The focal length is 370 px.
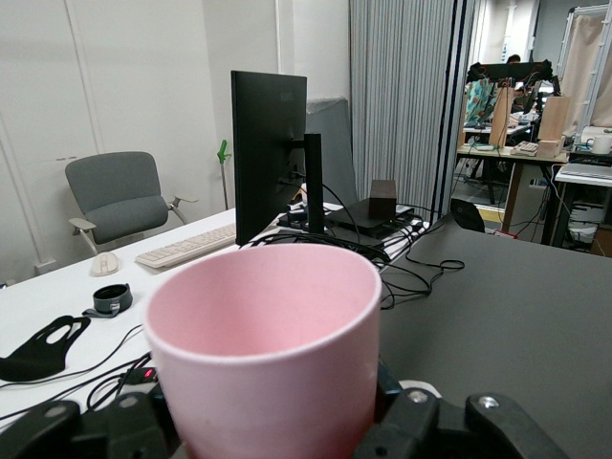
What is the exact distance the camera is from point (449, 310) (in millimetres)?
754

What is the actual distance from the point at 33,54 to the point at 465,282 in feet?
6.896

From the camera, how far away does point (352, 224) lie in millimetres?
1084

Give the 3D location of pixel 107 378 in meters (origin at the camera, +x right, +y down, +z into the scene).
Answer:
(-0.327, 0.235, 0.596)

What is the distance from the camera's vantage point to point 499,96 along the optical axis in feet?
8.246

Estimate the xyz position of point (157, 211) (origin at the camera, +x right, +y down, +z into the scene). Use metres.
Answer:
(-0.849, -0.122, 2.067)

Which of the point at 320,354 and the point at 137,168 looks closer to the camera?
the point at 320,354

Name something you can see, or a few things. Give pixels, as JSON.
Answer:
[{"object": "cup", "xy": [265, 354]}]

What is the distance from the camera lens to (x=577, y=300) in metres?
0.780

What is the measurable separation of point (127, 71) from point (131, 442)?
2414mm

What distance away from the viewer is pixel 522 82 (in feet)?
8.049

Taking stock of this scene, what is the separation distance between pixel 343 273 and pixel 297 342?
37 millimetres

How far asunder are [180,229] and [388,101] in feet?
5.464

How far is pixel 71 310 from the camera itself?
0.796 meters

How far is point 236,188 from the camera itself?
686 mm

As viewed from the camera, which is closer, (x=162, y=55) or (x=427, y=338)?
(x=427, y=338)

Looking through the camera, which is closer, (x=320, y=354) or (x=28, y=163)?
(x=320, y=354)

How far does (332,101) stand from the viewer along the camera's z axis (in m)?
2.368
